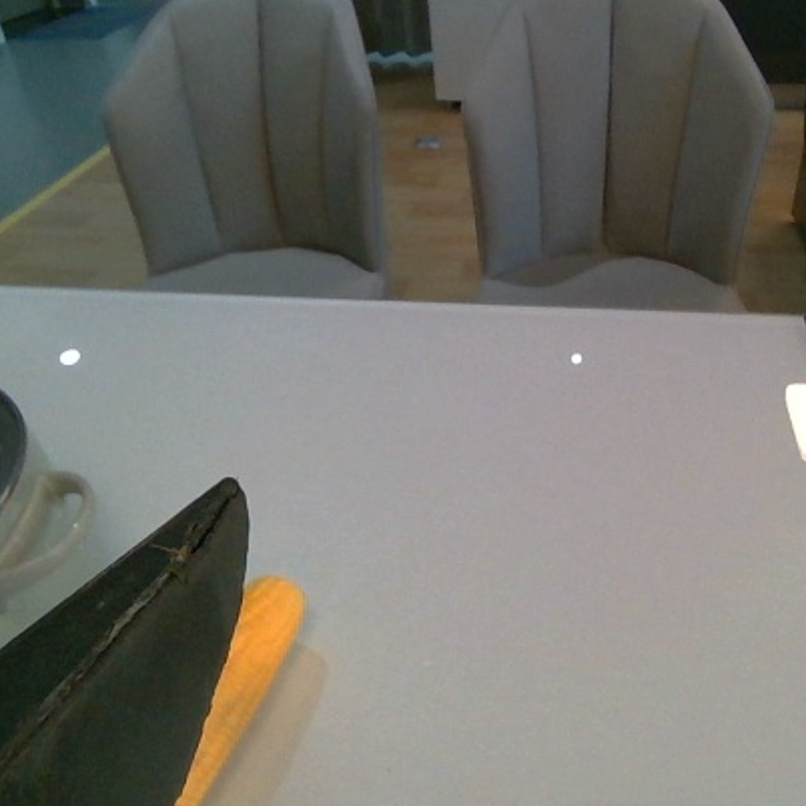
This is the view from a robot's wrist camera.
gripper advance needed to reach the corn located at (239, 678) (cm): 19.2
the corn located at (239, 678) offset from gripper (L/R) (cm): left 15.0
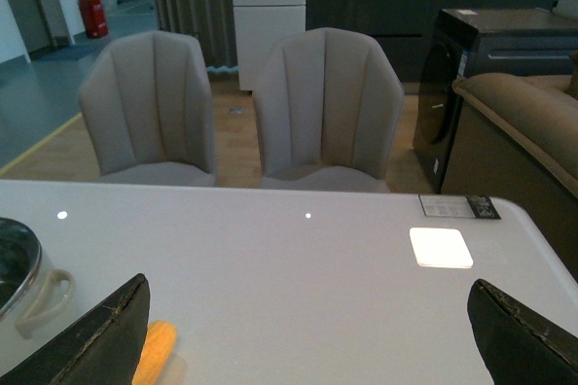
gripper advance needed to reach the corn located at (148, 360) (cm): 20.6
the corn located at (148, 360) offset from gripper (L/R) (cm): left 15.0
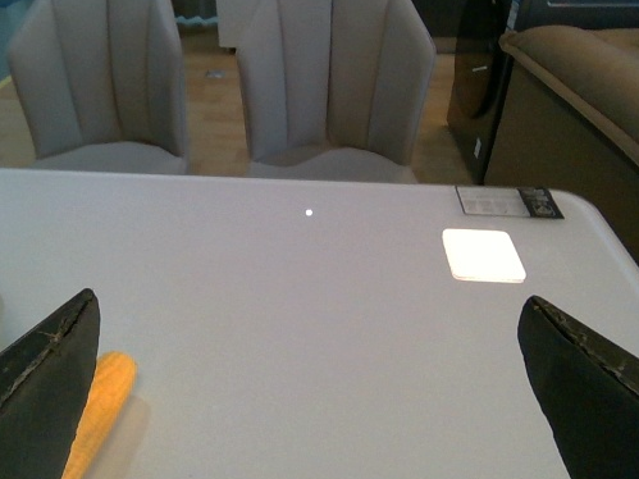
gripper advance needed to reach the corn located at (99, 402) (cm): 20.3
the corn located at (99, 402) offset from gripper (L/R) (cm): left 14.8
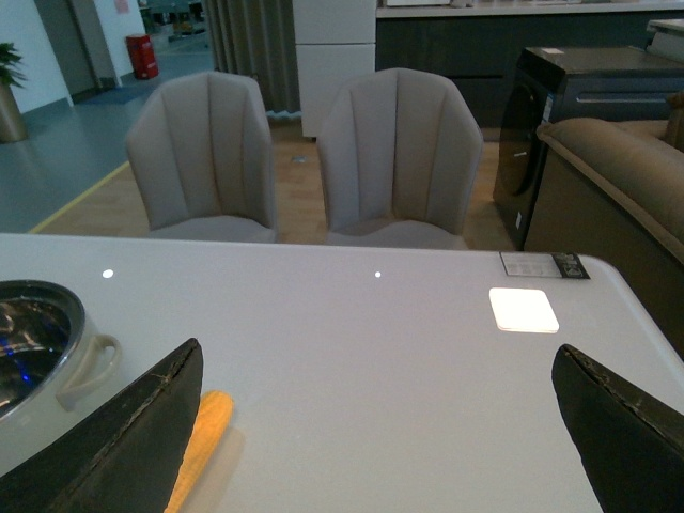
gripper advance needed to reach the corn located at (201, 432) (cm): 20.5
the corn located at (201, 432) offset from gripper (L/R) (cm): left 15.0
